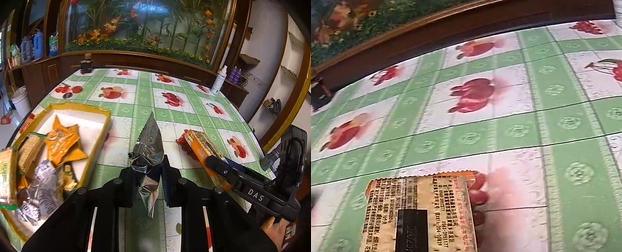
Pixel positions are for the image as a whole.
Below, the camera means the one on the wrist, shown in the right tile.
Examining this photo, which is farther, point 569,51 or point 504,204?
point 569,51

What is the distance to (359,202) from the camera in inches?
9.94

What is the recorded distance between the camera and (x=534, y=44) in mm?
449

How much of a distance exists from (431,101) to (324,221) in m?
0.217

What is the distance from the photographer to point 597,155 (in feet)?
0.700

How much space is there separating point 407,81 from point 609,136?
36.5 centimetres

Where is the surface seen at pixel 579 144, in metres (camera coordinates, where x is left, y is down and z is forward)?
(-0.099, 0.011, 0.231)

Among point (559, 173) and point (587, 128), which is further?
point (587, 128)

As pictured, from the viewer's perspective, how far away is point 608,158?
0.677 ft

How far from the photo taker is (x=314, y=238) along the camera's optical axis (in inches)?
8.97

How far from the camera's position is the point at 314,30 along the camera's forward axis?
49.71 inches

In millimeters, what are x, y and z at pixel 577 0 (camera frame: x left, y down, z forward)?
(-484, -558, 1048)

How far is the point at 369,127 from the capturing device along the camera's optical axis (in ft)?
1.270

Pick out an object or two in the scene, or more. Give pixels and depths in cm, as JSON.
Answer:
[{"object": "table", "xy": [612, 132], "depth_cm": 22.9}, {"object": "cracker pack", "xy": [419, 241], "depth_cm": 11.4}]

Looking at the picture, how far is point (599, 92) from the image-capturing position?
285 mm

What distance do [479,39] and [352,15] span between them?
917 mm

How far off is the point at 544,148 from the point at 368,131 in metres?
0.249

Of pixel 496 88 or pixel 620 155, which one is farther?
pixel 496 88
